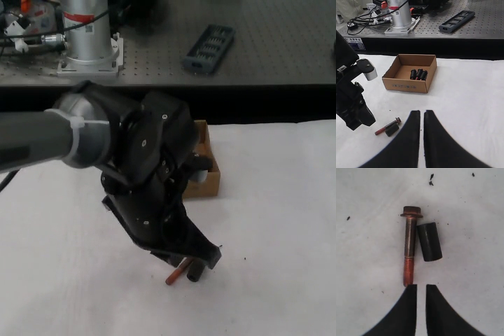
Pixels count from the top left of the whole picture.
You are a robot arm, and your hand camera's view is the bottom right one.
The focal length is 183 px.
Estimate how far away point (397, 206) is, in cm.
17.0
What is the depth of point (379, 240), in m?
0.170
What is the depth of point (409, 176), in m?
0.170
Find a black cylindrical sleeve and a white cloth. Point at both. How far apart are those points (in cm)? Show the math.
Black cylindrical sleeve: at (430, 241), depth ≈ 15.9 cm
White cloth: at (494, 280), depth ≈ 18.7 cm
Offset across the image ≈ 7.6 cm
Depth offset = 18.7 - 15.9 = 2.8 cm
Distance = √(offset across the image² + depth offset²) = √(7.6² + 2.8²) = 8.1 cm
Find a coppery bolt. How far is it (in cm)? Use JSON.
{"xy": [409, 252], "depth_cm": 16.4}
